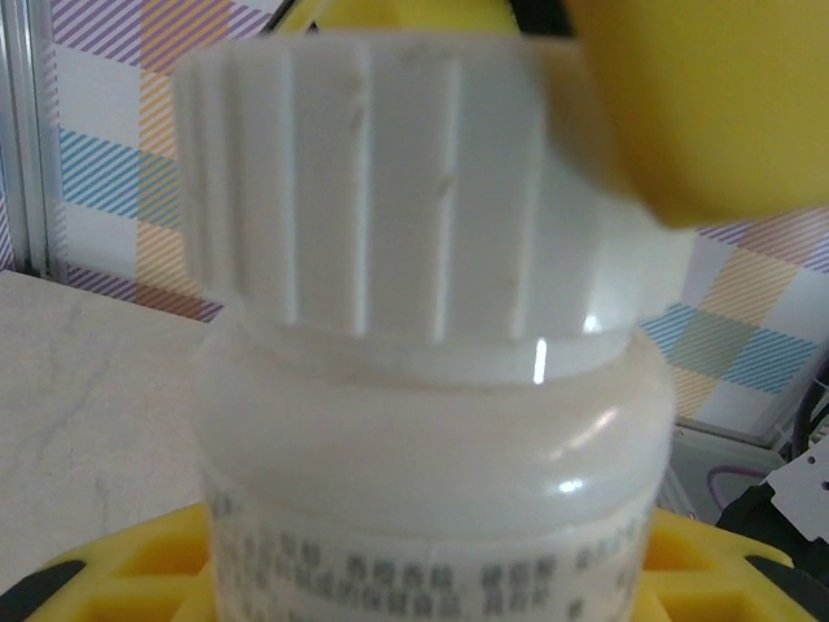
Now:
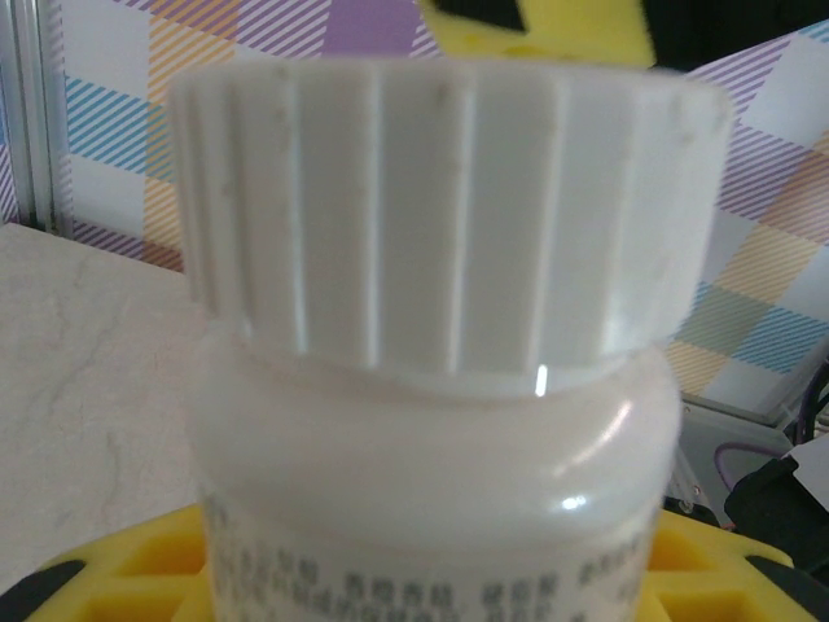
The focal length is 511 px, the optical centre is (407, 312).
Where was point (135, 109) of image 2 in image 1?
[127, 157]
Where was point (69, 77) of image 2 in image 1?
[63, 129]
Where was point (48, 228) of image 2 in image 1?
[43, 274]
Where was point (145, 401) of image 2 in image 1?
[135, 443]
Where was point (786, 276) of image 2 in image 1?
[769, 298]
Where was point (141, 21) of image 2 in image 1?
[132, 75]
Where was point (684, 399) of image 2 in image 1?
[677, 423]
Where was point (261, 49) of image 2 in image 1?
hidden
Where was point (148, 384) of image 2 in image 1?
[138, 426]
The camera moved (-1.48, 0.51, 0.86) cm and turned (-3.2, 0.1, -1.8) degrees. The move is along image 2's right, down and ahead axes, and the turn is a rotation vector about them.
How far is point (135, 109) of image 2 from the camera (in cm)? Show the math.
Match in image 1: (127, 157)
Lens distortion: small
Without the rotation = (127, 157) rotated by (3.2, -0.1, 1.8) degrees = (126, 116)
Shift in x = 126 - 135 = -9 px, too small to triangulate
Estimated depth: about 56.5 cm
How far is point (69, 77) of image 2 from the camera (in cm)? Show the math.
Match in image 1: (63, 129)
Lens distortion: small
Without the rotation = (63, 129) rotated by (3.2, -0.1, 1.8) degrees = (60, 85)
Shift in x = 60 - 69 = -9 px, too small to triangulate
Estimated depth: about 55.0 cm
